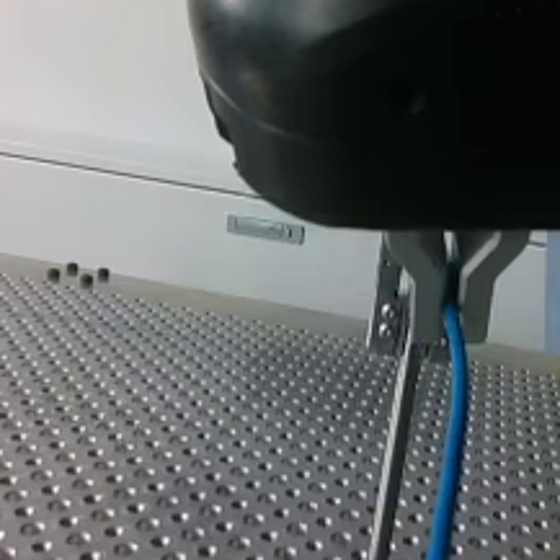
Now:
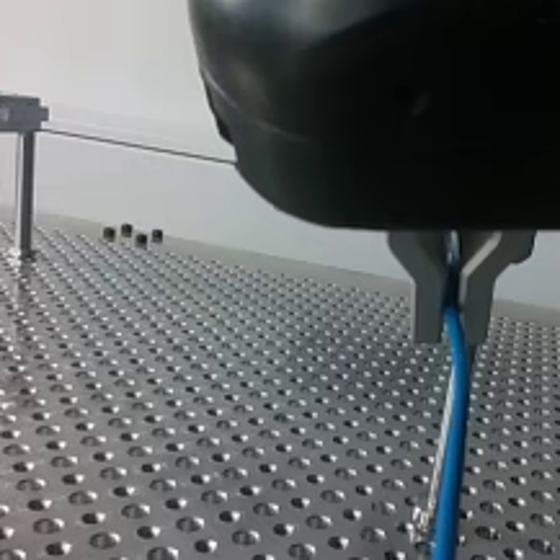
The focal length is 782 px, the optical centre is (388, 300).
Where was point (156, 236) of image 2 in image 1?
[102, 274]
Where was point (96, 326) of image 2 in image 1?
[38, 388]
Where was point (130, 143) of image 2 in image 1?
[78, 164]
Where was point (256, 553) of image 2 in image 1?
out of view
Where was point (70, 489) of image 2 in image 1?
out of view
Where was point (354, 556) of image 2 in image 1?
out of view
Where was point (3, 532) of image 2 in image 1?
out of view
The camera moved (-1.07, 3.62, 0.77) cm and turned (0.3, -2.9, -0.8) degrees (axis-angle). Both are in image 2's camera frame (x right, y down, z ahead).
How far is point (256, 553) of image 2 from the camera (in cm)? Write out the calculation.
Match in image 1: out of view, so can't triangulate
Depth by eye ~ 25.8 cm
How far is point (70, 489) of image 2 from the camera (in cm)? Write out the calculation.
Match in image 1: out of view, so can't triangulate
Depth by eye ~ 28.0 cm
